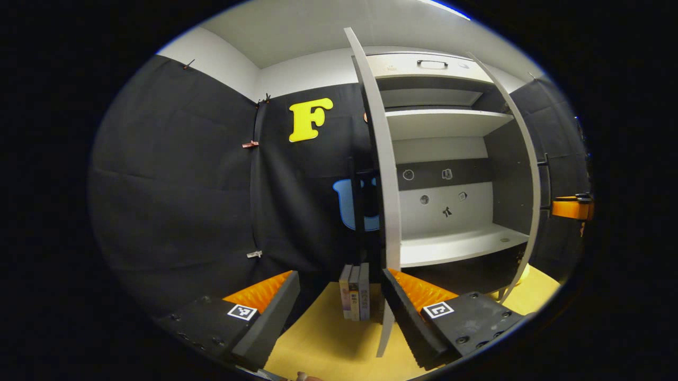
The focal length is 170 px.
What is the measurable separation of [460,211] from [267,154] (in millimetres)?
1065

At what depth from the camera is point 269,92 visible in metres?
1.020

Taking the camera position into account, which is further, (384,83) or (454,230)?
(454,230)

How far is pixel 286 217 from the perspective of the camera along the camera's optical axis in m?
0.944

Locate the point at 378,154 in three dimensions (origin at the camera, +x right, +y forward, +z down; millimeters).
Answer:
(41, 164, -43)

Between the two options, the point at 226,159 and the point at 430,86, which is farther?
the point at 226,159

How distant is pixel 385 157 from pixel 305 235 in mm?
861

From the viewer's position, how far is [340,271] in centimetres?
92.8

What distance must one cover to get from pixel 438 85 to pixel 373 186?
64.6 cm

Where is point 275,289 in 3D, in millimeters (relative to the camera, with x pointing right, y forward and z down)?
(-49, 105, 86)

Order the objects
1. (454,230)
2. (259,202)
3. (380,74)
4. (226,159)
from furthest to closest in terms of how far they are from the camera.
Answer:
(259,202) > (226,159) > (454,230) > (380,74)

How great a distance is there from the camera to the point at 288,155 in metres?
0.946

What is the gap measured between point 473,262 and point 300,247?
0.952 m

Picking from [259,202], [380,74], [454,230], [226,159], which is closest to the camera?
[380,74]

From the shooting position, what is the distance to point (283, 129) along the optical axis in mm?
957

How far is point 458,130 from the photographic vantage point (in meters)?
0.483

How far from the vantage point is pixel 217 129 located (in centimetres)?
65.6

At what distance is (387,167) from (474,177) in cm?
66.7

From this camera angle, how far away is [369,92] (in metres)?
0.162

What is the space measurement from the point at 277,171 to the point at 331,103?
1.942ft

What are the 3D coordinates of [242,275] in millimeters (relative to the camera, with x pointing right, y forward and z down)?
(-504, 691, 499)

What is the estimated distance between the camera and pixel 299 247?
3.102 ft

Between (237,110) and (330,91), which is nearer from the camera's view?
(237,110)
